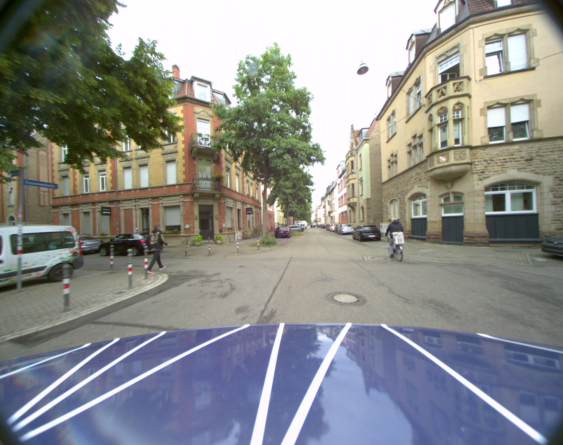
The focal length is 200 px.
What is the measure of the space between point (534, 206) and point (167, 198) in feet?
76.4

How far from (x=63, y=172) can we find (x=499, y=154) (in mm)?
35044

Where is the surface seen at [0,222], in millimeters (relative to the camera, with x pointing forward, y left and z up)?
(23830, 34013, 263)

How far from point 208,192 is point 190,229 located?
10.7 feet

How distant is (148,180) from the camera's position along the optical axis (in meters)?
17.0

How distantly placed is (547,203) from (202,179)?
2013 centimetres

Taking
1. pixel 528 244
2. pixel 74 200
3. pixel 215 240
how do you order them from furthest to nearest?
pixel 74 200 > pixel 215 240 > pixel 528 244

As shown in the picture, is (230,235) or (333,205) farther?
(333,205)

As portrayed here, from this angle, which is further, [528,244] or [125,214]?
[125,214]

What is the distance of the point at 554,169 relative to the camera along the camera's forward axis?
9671 mm

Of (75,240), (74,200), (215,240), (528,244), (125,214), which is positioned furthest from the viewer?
(74,200)

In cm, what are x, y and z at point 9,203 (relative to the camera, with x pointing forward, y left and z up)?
(2298, 3176, 242)

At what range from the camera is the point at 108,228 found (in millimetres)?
18168

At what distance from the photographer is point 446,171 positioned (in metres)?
10.8

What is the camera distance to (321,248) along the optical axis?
514 inches

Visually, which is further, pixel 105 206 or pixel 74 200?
pixel 74 200

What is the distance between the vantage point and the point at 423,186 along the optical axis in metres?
12.9

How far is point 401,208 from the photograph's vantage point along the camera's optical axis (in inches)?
634

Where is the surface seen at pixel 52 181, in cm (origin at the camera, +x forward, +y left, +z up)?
(2488, 2894, 545)

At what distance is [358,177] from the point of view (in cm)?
2906

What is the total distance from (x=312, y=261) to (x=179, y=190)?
13.0 meters

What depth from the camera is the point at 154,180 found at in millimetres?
16700

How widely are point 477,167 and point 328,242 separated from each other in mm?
10542
